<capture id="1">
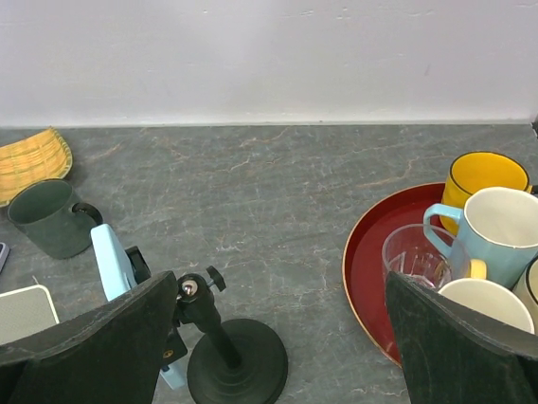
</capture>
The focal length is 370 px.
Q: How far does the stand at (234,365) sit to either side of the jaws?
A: 51 mm left, more or less.
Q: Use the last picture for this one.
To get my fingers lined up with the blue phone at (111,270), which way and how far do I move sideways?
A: It's 103 mm left.
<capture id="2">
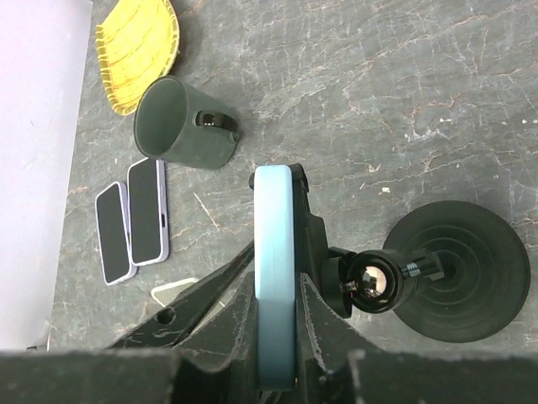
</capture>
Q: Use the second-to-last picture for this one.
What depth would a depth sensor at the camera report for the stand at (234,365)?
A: About 395 mm.
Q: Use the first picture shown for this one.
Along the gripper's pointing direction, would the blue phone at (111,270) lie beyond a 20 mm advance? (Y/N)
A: Y
